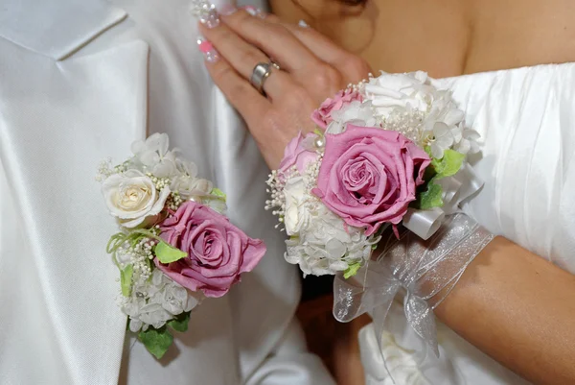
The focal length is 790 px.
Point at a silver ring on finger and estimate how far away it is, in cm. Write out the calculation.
Pixel: (262, 75)
Edge pixels: (255, 87), (270, 60)
Size in pixels = √((270 - 255)² + (87 - 60)²) = 31 px
Real size ≈ 2.2 cm
Distance from the camera = focal length · real size / size in pixels = 790 · 2.2 / 31 = 56.1 cm
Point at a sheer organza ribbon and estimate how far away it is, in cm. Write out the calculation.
Pixel: (412, 276)
Edge pixels: (341, 321), (485, 230)
Size in pixels = √((485 - 341)² + (321 - 230)²) = 170 px
Real size ≈ 10.0 cm
Distance from the camera = focal length · real size / size in pixels = 790 · 10.0 / 170 = 46.5 cm
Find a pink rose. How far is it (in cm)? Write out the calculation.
Pixel: (370, 176)
Edge pixels: (314, 193), (428, 156)
Size in pixels = √((428 - 314)² + (193 - 156)²) = 120 px
Real size ≈ 6.2 cm
Distance from the camera = focal length · real size / size in pixels = 790 · 6.2 / 120 = 40.8 cm
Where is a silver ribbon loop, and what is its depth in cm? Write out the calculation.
Pixel: (449, 200)
Edge pixels: (413, 231), (474, 174)
Size in pixels = √((474 - 413)² + (231 - 174)²) = 83 px
Real size ≈ 4.7 cm
Distance from the camera = focal length · real size / size in pixels = 790 · 4.7 / 83 = 44.7 cm
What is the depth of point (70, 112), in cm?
48.8
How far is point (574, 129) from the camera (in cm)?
43.5
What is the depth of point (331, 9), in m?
0.585
